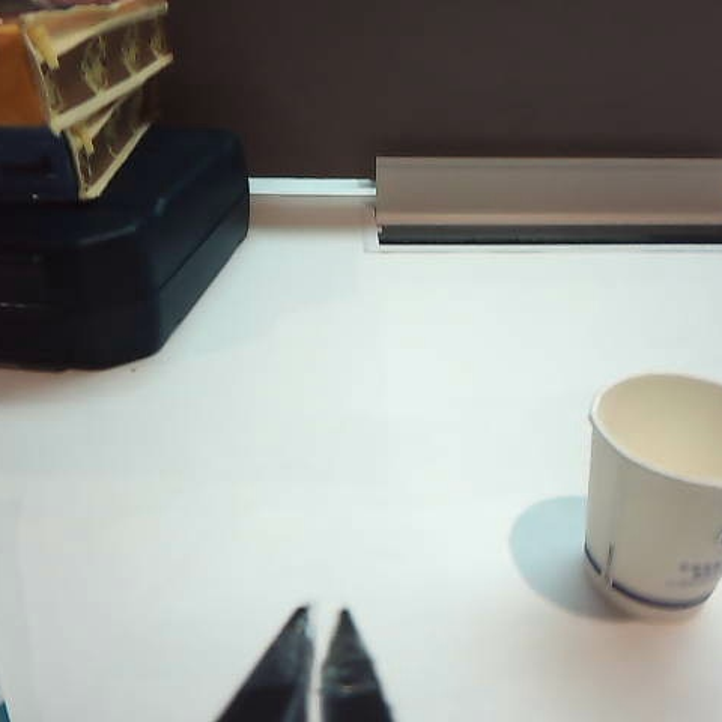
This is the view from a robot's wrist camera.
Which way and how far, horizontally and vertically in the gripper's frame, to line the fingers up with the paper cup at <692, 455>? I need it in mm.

Right: 140 mm; down: 102 mm

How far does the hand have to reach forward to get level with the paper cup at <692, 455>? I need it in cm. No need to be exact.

18 cm

